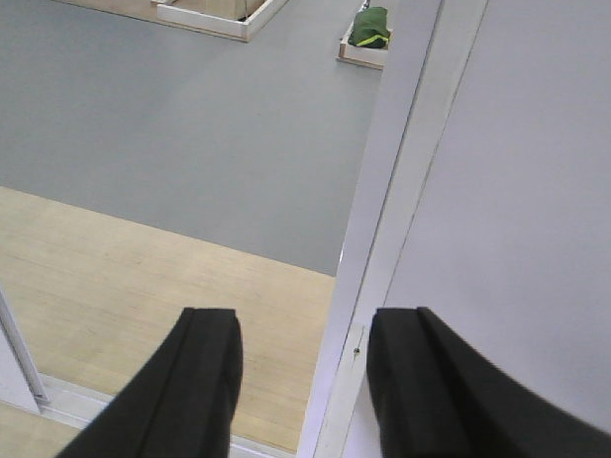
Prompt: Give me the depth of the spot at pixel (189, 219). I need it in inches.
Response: 61.2 in

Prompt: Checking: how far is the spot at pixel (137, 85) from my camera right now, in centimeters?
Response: 213.1 cm

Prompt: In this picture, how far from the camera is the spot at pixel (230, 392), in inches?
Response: 3.9 in

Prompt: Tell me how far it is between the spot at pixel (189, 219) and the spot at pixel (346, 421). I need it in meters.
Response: 1.051 m

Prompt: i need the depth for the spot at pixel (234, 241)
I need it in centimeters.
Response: 150.3 cm

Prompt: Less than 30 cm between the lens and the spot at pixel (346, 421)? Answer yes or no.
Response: no

